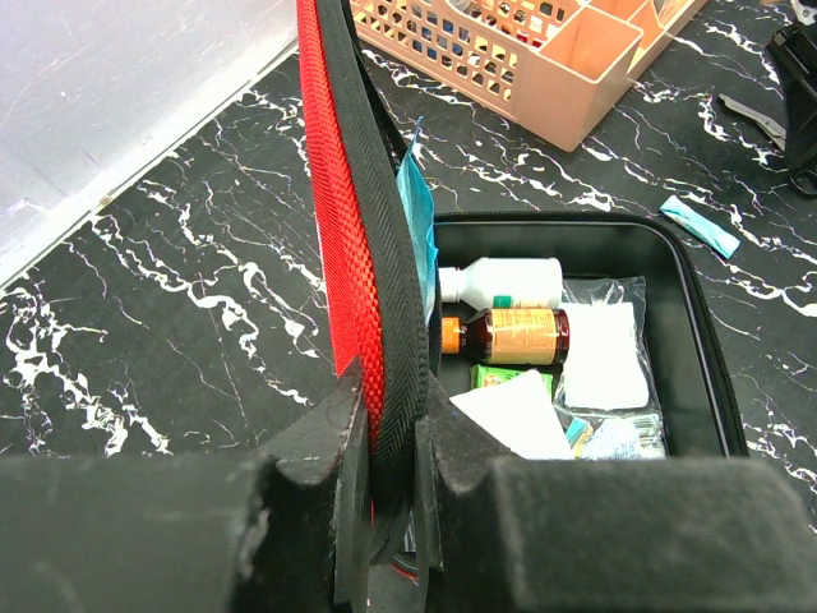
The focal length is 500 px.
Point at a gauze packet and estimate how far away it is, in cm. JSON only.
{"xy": [607, 351], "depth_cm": 38.9}
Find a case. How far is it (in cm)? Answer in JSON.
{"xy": [696, 332], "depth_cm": 33.7}
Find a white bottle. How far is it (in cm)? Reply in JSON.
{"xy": [504, 281], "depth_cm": 40.0}
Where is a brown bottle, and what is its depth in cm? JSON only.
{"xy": [516, 336], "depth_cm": 37.8}
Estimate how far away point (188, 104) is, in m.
0.549
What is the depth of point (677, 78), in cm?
54.1
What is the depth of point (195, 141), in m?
0.544
